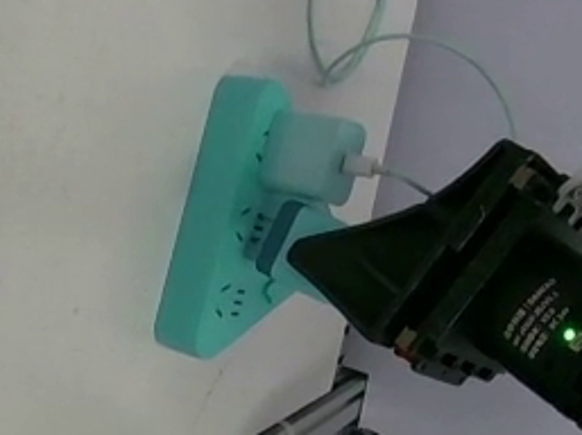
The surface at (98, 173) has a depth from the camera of 0.402m.
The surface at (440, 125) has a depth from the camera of 0.831m.
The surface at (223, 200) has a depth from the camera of 0.469m.
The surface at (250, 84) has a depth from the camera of 0.476m.
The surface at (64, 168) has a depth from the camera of 0.380m.
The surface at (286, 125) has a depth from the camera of 0.476m.
